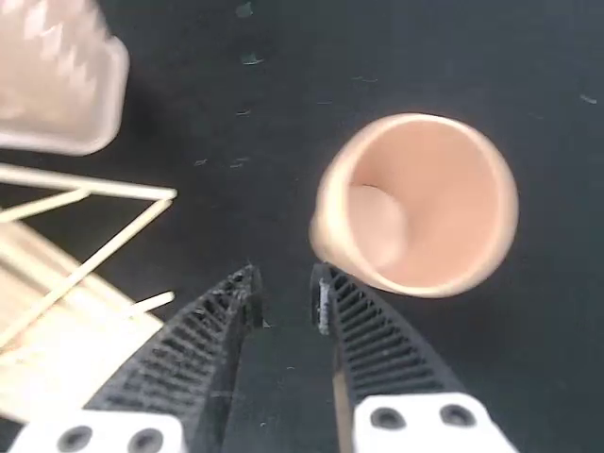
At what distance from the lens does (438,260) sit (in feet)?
0.714

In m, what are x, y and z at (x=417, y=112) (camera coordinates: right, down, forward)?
(0.082, -0.074, 0.293)

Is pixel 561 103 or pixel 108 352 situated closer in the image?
pixel 108 352

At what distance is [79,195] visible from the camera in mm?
253

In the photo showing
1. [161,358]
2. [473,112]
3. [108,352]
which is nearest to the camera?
[161,358]

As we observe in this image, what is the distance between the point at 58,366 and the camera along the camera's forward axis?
9.45 inches

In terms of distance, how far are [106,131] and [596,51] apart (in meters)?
0.353

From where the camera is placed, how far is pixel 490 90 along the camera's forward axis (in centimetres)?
30.3

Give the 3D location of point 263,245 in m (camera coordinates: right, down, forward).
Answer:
(-0.020, 0.016, 0.266)

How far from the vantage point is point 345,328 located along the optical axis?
105 millimetres

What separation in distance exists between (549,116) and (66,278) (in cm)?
33.6

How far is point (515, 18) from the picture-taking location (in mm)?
313

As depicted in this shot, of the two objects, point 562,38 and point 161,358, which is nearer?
point 161,358

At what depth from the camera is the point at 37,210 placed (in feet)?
0.815

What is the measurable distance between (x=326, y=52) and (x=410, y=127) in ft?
0.410

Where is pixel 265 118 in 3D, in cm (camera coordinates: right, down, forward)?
(-2.0, -6.6, 27.6)

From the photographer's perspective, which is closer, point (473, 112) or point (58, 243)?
point (58, 243)

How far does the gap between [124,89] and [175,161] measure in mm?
55

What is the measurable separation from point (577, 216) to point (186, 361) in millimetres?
304

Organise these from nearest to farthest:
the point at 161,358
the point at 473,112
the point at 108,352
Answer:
the point at 161,358 → the point at 108,352 → the point at 473,112

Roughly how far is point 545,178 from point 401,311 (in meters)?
0.141

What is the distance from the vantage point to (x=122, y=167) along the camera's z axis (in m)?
0.258

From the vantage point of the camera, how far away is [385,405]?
0.260ft
